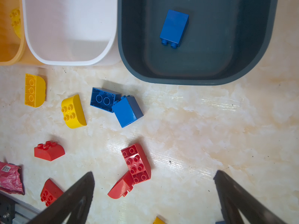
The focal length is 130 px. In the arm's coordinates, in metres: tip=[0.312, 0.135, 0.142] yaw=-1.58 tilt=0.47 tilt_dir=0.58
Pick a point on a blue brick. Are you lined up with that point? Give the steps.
Blue brick: at (174, 29)
Where the gripper would land: (172, 131)
Gap right in the image ≈ 0.003 m
Gap up in the image ≈ 0.149 m
Image right, in the arm's axes = (cos(yaw), sin(yaw)) = (cos(-1.58), sin(-1.58)) = (-0.009, -1.000)
Image up, in the arm's axes = (-sin(yaw), cos(yaw)) = (1.000, -0.009)
Move = gap right * image right + gap up * image up = 0.003 * (-0.009, -1.000) + 0.149 * (1.000, -0.009) = (0.149, -0.004) m
Goal = tip + move = (0.312, 0.135) + (0.149, -0.004) = (0.461, 0.131) m
Length of the move = sqrt(0.149^2 + (-0.004)^2) = 0.149 m
Lined up (within 0.02 m)? 0.149 >= 0.02, so no
